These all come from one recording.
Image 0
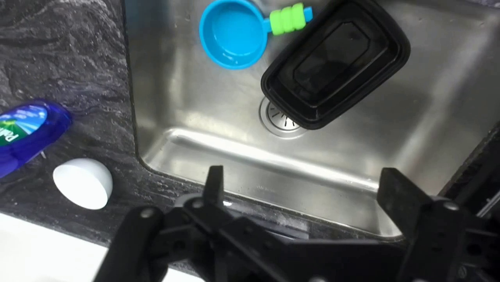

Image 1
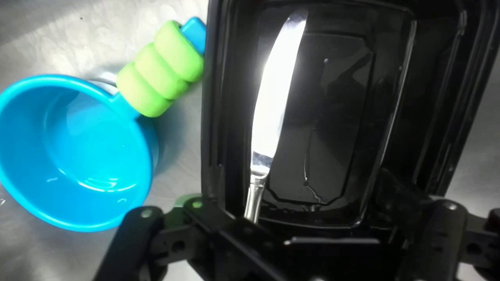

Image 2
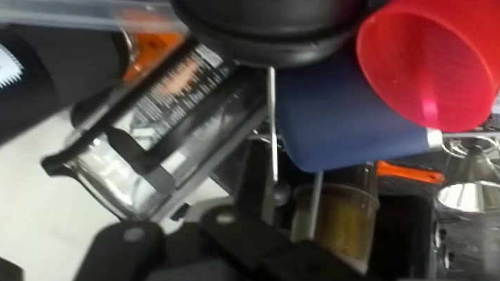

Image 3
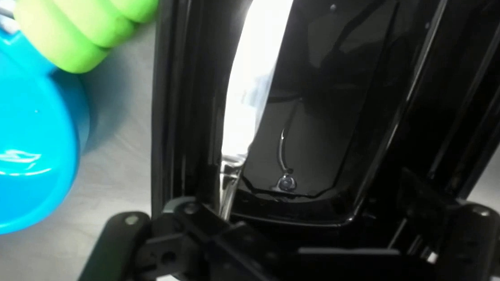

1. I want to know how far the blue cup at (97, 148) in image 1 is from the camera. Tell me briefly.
Maybe 23.9 cm.
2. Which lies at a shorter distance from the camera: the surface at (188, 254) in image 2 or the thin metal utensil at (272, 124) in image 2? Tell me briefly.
The surface at (188, 254) in image 2, it seems.
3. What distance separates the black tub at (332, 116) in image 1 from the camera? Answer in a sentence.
It's 21.3 cm away.
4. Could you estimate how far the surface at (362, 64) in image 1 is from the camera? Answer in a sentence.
Its depth is about 19.5 cm.
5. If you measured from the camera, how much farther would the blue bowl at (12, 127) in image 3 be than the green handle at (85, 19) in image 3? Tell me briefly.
Looks like 6.7 cm.
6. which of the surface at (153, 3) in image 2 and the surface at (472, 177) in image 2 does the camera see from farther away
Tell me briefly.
the surface at (472, 177) in image 2
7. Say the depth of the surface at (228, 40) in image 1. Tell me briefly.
Maybe 16.2 cm.
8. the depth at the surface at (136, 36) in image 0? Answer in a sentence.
I'd estimate 46.4 cm.
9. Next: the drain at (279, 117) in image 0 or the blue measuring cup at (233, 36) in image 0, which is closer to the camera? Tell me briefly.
the blue measuring cup
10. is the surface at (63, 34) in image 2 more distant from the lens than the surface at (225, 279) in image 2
Yes.
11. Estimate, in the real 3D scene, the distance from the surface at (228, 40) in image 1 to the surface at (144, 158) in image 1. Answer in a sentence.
They're about 9.6 cm apart.
